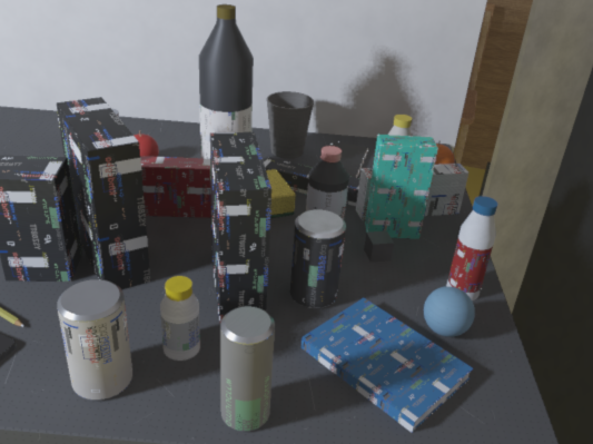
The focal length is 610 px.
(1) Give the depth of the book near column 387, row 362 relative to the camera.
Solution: approx. 72.5 cm
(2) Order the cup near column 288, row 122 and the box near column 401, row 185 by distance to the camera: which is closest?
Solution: the box
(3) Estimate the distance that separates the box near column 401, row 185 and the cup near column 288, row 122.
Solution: approx. 31.0 cm
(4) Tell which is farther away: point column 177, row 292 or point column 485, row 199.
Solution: point column 485, row 199
